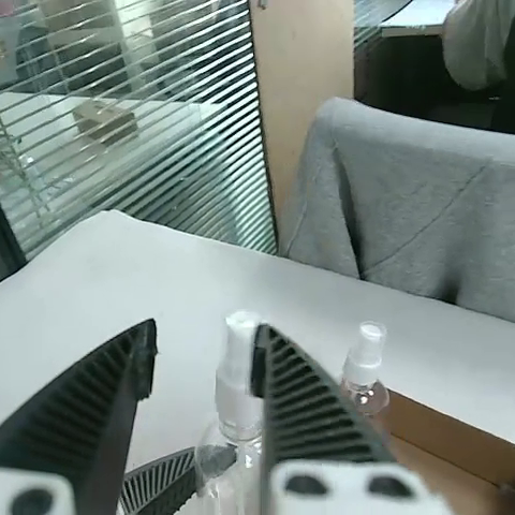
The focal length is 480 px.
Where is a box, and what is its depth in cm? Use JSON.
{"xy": [457, 440], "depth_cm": 37.1}
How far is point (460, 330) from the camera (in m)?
0.467
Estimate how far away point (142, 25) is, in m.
0.920
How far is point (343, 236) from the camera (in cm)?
57.8
